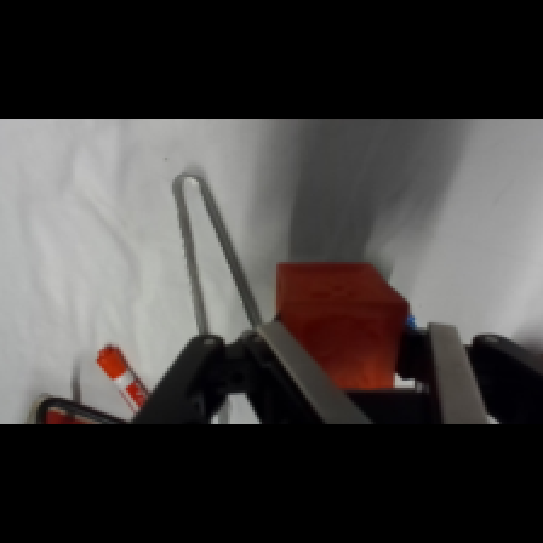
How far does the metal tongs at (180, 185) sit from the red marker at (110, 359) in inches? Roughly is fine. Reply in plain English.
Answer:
Looks like 7 inches.
